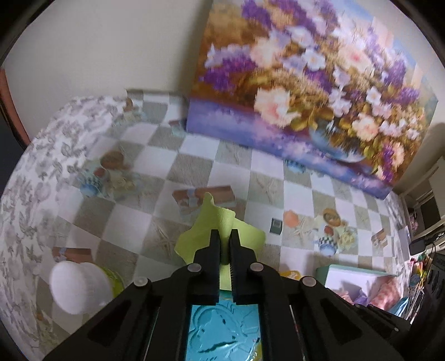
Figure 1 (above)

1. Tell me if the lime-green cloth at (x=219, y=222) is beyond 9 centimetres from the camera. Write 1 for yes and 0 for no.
1
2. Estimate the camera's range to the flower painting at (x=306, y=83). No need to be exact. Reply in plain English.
The flower painting at (x=306, y=83) sits 22 centimetres from the camera.
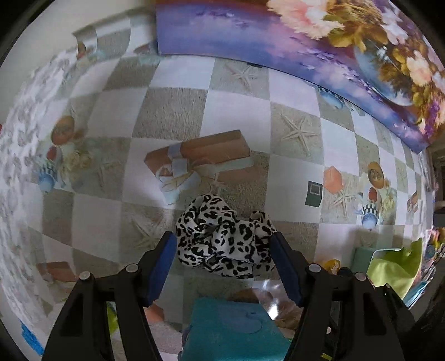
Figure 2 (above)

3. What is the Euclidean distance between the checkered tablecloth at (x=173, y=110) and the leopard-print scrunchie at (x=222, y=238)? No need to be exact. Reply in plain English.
The checkered tablecloth at (x=173, y=110) and the leopard-print scrunchie at (x=222, y=238) are 13 centimetres apart.
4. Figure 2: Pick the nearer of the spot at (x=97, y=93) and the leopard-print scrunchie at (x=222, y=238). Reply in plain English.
Of the spot at (x=97, y=93) and the leopard-print scrunchie at (x=222, y=238), nearest the camera position is the leopard-print scrunchie at (x=222, y=238).
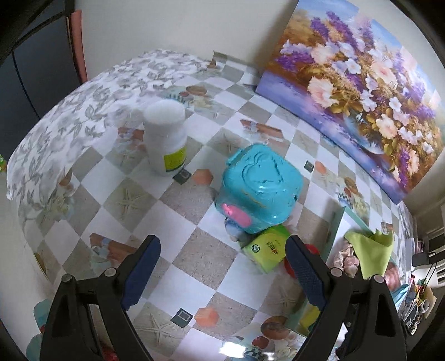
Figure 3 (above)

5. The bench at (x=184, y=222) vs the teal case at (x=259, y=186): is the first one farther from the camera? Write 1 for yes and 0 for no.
1
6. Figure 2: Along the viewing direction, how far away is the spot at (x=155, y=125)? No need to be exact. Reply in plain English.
The distance from the camera to the spot at (x=155, y=125) is 15 centimetres.
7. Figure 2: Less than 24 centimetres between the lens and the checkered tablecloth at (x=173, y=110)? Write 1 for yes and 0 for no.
1
